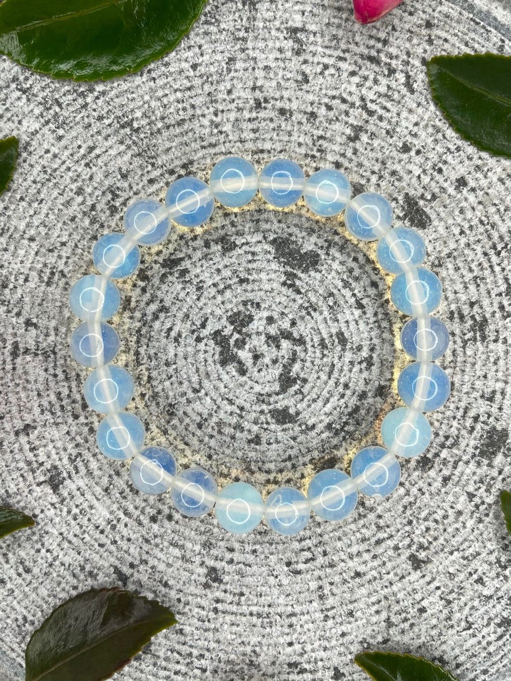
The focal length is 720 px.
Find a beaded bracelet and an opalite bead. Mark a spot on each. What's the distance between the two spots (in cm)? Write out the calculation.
Beaded bracelet: at (121, 385), depth ≈ 12.0 cm
Opalite bead: at (376, 471), depth ≈ 12.0 cm
Gap in the image plane ≈ 4.5 cm
Depth gap = 12.0 − 12.0 = 0.0 cm
Total distance = √(gap in the image plane² + depth gap²) = √(4.5² + 0.0²) = 4.5 cm
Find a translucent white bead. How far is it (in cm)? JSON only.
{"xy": [239, 507], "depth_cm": 11.9}
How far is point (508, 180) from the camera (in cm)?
12.1
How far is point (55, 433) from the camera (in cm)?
12.3
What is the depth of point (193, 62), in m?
0.120
